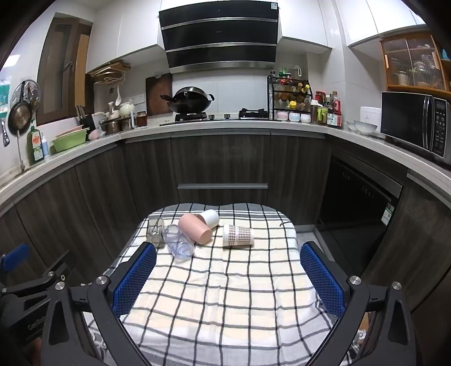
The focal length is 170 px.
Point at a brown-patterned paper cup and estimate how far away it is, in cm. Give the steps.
Pixel: (234, 235)
Edge pixels: (223, 235), (253, 235)
Size in the image = 253 - 223 = 30 px
Real size ≈ 9.3 cm
Depth = focal length · real size / size in the image = 170 · 9.3 / 30 = 52.7 cm
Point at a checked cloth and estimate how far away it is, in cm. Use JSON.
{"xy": [243, 305], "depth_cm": 34.1}
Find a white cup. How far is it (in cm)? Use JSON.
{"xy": [210, 218], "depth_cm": 59.5}
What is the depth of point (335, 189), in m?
0.904
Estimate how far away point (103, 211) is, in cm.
83.3
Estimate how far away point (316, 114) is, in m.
1.037
